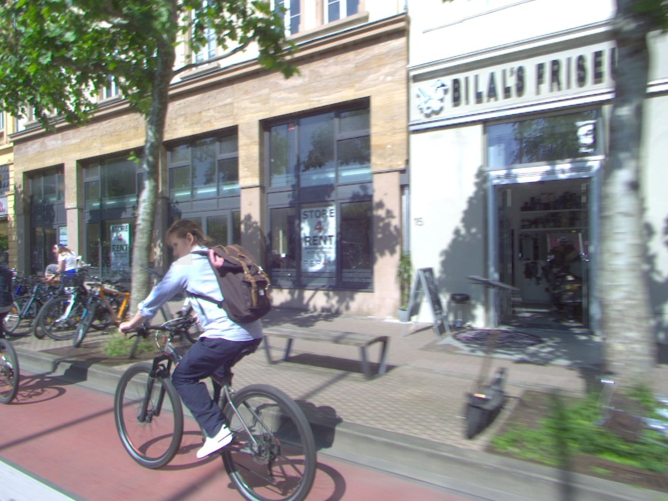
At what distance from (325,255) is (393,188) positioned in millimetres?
2338

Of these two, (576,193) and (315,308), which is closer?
(315,308)

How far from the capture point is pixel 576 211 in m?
11.4

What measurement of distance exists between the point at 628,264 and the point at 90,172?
665 inches

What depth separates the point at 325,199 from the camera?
10514 millimetres

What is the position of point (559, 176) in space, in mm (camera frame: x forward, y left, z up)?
(7757, -3959, 1251)

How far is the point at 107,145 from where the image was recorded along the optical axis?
14647mm

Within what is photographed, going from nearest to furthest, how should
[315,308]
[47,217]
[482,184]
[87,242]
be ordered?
[482,184], [315,308], [87,242], [47,217]

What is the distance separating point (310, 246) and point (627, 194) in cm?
789

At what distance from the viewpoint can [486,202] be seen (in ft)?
27.5

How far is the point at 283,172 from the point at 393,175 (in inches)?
148

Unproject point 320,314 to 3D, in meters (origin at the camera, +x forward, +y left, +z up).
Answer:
(10.22, 0.31, -1.42)

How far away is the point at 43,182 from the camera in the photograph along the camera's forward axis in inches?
682

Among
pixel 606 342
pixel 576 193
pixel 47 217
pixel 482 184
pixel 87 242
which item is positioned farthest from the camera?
pixel 47 217

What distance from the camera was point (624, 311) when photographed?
3439mm

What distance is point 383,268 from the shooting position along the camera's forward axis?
31.1 feet

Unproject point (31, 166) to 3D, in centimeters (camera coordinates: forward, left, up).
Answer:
(1733, 1188, 316)

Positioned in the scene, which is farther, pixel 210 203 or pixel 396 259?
pixel 210 203

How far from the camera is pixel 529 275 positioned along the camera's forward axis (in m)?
12.2

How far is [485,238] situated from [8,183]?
79.3 ft

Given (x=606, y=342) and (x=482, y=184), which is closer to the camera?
(x=606, y=342)

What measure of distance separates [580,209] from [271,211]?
26.0ft

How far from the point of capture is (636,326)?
3.40 meters
